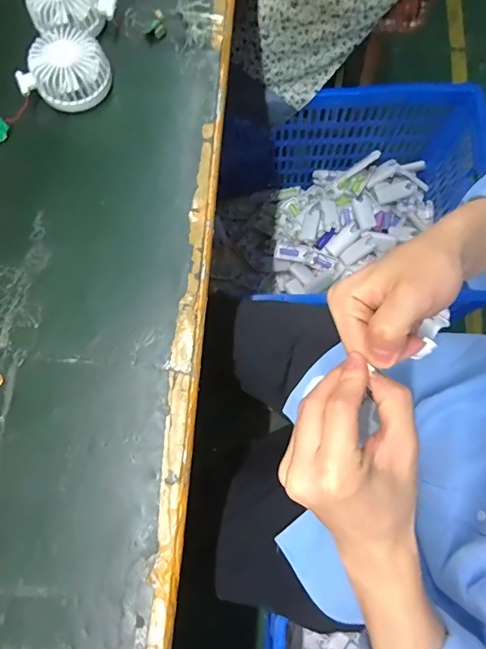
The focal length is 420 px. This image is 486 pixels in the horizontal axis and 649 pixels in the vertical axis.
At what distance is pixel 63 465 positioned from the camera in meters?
0.42

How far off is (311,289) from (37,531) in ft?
2.59

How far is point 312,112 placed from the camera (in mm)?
893

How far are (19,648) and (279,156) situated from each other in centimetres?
100.4

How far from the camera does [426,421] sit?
18.24 inches

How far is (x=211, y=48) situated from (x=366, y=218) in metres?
0.62

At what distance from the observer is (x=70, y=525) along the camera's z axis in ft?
1.33

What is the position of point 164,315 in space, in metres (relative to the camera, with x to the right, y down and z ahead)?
(-0.088, -0.011, 0.465)

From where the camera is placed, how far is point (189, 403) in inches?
17.08

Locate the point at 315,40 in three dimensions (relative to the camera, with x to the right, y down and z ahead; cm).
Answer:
(13.4, -52.0, 76.7)

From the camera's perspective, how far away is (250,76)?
2.686 ft

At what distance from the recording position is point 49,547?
400 mm

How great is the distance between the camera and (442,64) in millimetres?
1332

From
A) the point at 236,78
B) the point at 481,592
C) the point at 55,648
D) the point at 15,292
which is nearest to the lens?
the point at 481,592

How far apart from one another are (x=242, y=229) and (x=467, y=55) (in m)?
0.88

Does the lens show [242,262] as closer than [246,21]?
No

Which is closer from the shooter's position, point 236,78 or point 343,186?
point 236,78

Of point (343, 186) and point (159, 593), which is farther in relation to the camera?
point (343, 186)

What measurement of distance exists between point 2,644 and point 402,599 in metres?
0.36

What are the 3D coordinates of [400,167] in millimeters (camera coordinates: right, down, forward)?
(387, -384, 1025)

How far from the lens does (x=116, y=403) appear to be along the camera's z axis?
437mm

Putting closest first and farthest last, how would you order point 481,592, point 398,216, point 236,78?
point 481,592 → point 236,78 → point 398,216

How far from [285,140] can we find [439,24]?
0.72 m
